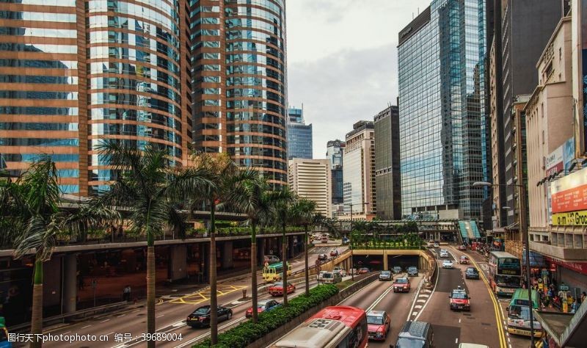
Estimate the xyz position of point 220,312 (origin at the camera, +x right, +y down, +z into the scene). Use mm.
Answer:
(-5814, 11014, 35250)

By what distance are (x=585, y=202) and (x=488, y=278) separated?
39.1 m

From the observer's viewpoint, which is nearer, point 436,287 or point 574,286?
point 574,286

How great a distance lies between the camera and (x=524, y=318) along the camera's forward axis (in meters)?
30.5

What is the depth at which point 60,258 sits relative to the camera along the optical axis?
40875 millimetres

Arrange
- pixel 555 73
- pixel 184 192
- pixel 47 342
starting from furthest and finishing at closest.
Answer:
pixel 555 73, pixel 47 342, pixel 184 192

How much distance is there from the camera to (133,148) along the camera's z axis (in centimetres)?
1836

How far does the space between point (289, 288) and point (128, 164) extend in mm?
34242

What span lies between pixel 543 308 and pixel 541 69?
36.8 m

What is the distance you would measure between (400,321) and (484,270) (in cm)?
4829

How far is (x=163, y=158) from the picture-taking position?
745 inches

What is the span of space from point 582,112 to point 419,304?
22.4 m

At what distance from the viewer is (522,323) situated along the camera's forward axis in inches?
1194

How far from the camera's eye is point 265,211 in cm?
2956

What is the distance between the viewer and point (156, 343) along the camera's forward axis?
2864cm

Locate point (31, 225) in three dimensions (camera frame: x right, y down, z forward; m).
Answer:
(-9.06, 1.79, 15.33)

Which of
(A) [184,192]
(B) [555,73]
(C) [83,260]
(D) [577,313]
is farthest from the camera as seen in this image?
(C) [83,260]

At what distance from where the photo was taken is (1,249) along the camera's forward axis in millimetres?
30094

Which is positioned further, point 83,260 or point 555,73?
point 83,260

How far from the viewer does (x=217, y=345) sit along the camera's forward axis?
70.5ft

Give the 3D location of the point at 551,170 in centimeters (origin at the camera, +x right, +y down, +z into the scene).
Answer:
(2682, -34, 4603)

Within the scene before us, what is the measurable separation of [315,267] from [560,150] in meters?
45.8

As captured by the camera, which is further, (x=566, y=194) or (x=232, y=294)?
(x=232, y=294)
